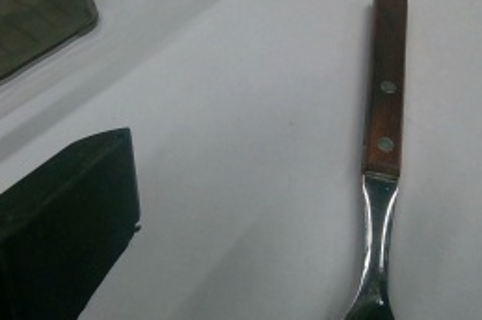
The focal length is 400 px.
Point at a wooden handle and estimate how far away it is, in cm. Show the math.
Pixel: (386, 86)
Opposite edges: (370, 84), (402, 86)
Size in the image = sqrt((402 - 370)^2 + (86 - 84)^2) = 32 px
Actual size ≈ 1.3 cm
Depth = focal length * actual size / size in the image = 400 * 1.3 / 32 = 16.2 cm
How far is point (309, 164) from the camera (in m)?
0.146
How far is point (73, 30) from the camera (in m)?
0.172
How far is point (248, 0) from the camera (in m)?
0.198
